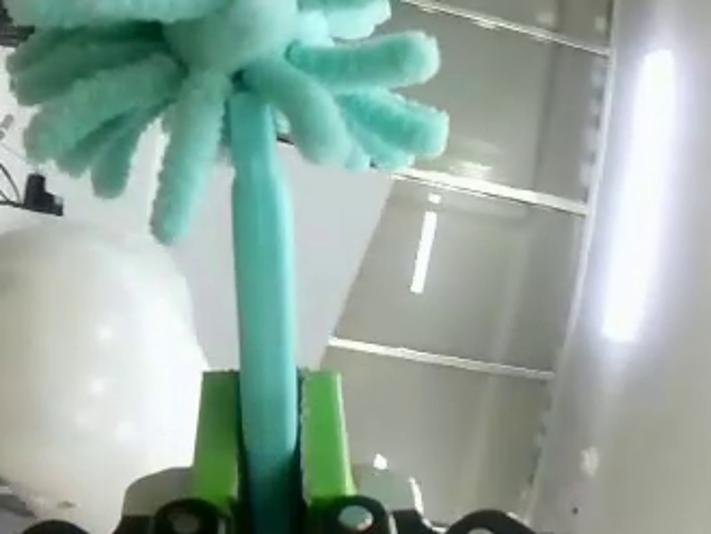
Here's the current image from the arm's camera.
In this image, the depth of the spot at (699, 351) is roughly 2.28 m.
The spot at (575, 124) sits 2.92 m from the camera.
The spot at (517, 273) appears at a camera distance of 2.97 m.
